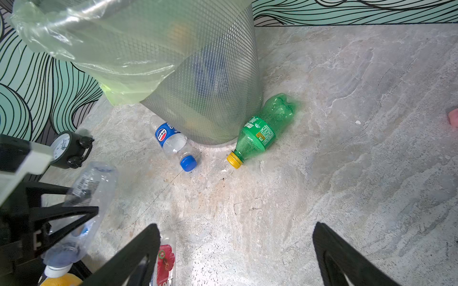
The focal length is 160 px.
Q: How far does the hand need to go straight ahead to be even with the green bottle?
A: 22.1 cm
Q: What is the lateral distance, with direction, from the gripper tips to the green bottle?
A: 6.5 cm to the right
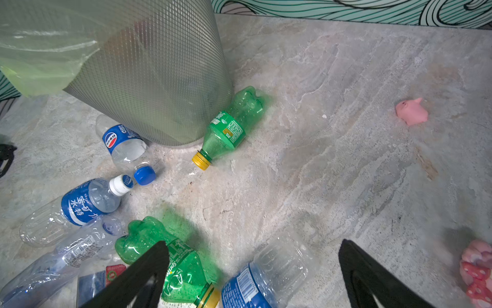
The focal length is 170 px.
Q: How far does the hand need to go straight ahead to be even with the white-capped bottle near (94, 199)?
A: 15.6 cm
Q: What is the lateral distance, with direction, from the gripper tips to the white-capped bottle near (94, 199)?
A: 25.0 cm to the left
